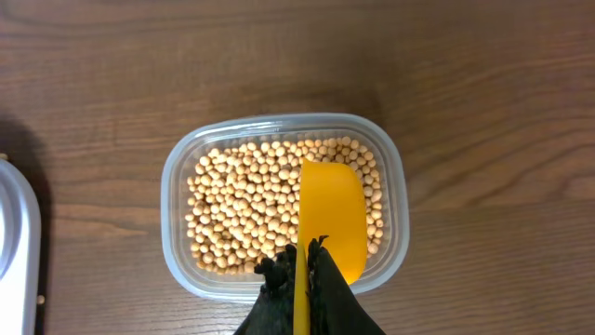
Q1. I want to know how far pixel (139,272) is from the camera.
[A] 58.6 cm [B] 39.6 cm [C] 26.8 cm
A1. [C]

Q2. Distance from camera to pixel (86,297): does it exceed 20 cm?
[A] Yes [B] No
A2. [A]

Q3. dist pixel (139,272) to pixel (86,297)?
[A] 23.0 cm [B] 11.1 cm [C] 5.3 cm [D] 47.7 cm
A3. [C]

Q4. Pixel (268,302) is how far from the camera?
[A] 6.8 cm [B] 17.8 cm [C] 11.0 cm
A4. [A]

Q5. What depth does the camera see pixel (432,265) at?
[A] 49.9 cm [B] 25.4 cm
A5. [B]

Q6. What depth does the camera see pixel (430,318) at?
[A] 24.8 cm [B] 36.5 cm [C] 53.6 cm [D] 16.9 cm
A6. [A]

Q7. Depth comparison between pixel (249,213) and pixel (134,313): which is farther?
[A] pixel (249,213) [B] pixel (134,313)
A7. [B]

